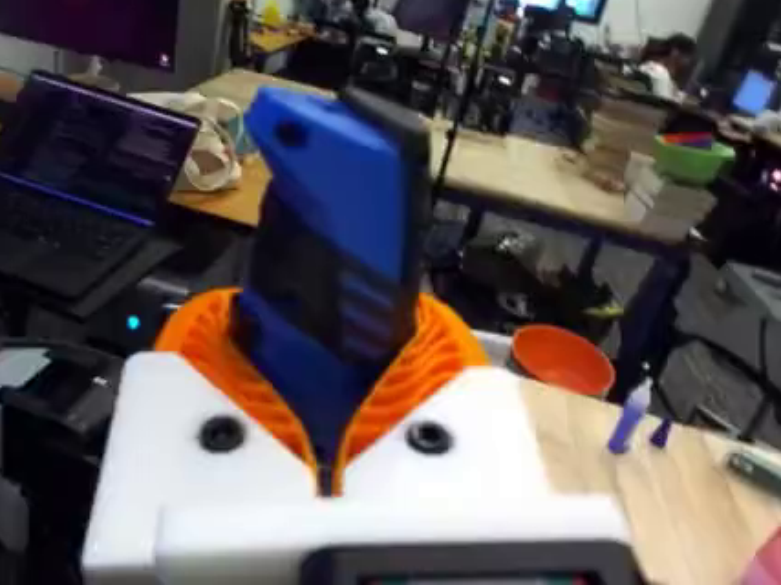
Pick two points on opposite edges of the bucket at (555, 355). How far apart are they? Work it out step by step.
Actual size ≈ 14.8 cm
Edge pixels: (512, 341), (614, 375)
Size in the image = √((614 − 512)² + (375 − 341)²) = 108 px
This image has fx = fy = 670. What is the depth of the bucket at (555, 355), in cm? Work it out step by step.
Distance from the camera = focal length × actual size / size in the image = 670 × 14.8 / 108 = 91.8 cm
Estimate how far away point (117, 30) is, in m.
1.74
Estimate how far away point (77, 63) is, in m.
2.03
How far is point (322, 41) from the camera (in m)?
3.55
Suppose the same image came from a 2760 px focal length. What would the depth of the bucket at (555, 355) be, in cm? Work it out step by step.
Distance from the camera = focal length × actual size / size in the image = 2760 × 14.8 / 108 = 378.2 cm
